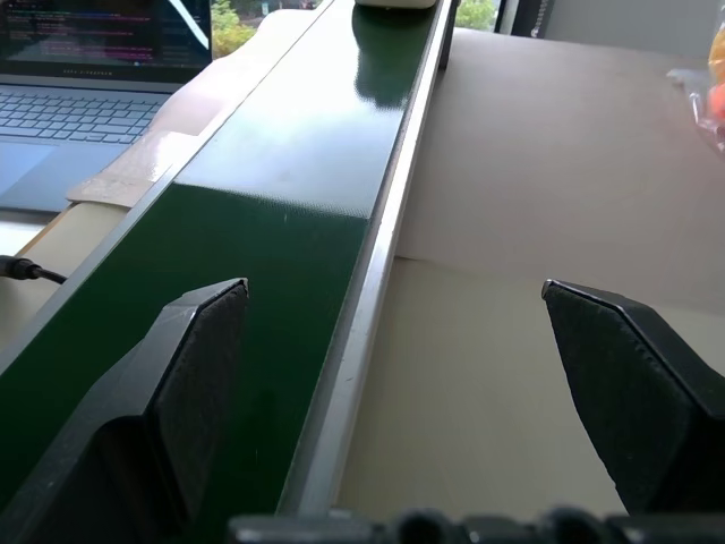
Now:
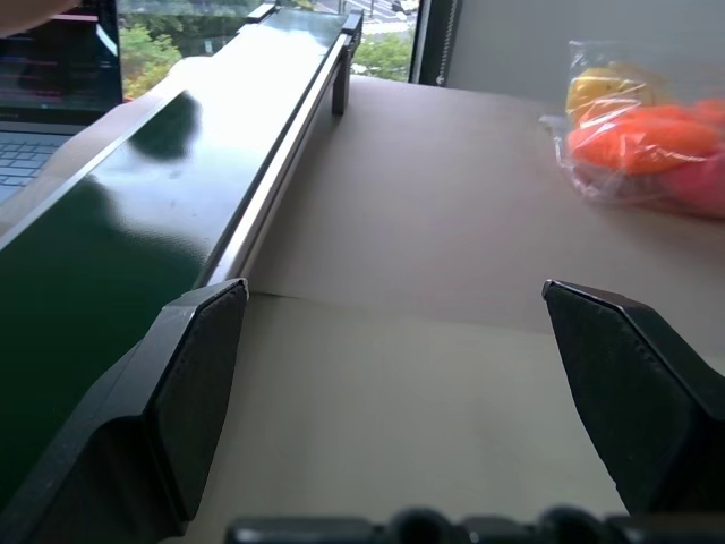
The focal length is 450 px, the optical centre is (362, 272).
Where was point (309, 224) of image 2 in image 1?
[430, 189]
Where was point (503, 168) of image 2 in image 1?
[634, 129]
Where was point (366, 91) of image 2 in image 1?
[468, 44]
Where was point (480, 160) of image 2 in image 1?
[607, 120]
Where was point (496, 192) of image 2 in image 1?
[631, 156]
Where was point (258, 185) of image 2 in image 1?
[399, 141]
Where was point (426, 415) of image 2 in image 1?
hidden
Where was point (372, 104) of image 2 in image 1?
[476, 59]
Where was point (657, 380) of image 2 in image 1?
on the gripper
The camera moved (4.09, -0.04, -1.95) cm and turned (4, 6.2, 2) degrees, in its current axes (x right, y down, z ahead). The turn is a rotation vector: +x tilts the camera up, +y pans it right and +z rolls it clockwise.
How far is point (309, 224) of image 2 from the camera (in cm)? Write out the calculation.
In image 1: (430, 189)
Lens distortion: small
With the camera's turn undone = (430, 189) rotated by (-4, -6.2, -2) degrees = (378, 220)
Parallax in x = 378 - 309 = 69 px
Pixels from centre = 378 - 362 = 16 px
Depth = (focal length * move right - pixels from centre * move ahead) / parallax = (450 * 4.09 - 16 * (-1.95)) / 69 = (1840.5 - (-31.2)) / 69 = 1871.7 / 69 = 27.1 cm
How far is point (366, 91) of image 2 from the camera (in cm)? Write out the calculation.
In image 1: (468, 44)
Lens distortion: small
With the camera's turn undone = (468, 44) rotated by (-4, -6.2, -2) degrees = (408, 83)
Parallax in x = 408 - 366 = 42 px
Pixels from centre = 408 - 362 = 46 px
Depth = (focal length * move right - pixels from centre * move ahead) / parallax = (450 * 4.09 - 46 * (-1.95)) / 42 = (1840.5 - (-89.7)) / 42 = 1930.2 / 42 = 46.0 cm
